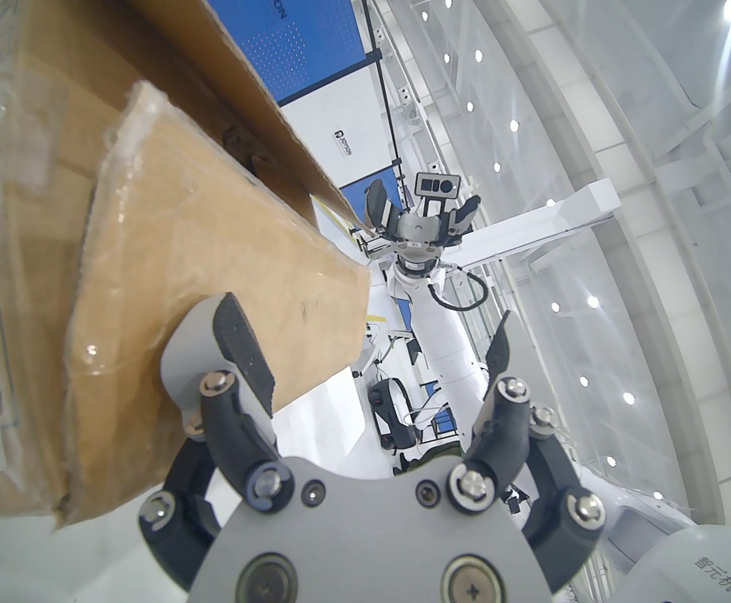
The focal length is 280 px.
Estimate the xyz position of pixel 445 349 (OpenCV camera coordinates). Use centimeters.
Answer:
(13.3, 8.6, 49.0)

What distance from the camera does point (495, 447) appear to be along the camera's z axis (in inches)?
2.63

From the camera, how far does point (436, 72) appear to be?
6010 millimetres

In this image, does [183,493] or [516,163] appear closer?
[183,493]

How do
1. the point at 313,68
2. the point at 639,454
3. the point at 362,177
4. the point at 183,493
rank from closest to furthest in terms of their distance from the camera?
the point at 183,493 → the point at 313,68 → the point at 362,177 → the point at 639,454

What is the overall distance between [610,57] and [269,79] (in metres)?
4.965

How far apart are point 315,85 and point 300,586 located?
276.3cm

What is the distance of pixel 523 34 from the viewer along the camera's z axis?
4.213 m

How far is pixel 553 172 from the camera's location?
4684 millimetres

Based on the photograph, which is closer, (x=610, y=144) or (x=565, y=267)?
(x=610, y=144)

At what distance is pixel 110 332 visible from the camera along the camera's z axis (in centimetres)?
6.8

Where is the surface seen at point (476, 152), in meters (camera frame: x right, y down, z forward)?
(2.347, -3.392, 6.063)

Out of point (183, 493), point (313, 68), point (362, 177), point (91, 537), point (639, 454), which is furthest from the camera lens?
point (639, 454)

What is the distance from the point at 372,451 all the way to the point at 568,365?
5409mm

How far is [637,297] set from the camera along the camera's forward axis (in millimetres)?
4197

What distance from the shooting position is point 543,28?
4087mm

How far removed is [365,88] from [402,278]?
8.336ft

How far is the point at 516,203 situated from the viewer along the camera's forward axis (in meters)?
5.628

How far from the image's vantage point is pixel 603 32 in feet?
11.167

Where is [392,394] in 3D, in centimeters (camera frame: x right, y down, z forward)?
(21.7, 95.4, 281.3)

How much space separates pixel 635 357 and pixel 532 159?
400.8 centimetres

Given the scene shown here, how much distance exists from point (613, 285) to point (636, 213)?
1266 millimetres
